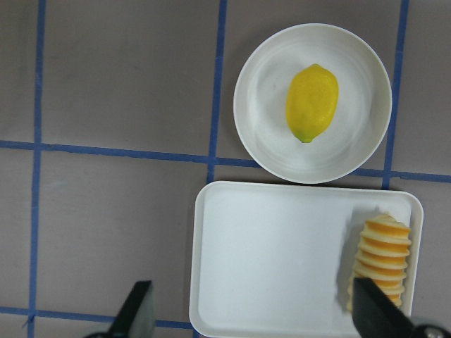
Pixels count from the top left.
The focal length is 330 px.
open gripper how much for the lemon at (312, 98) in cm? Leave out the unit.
5.8
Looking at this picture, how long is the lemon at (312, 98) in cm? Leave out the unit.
8.9
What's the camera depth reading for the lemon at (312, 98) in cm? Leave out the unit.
37.6
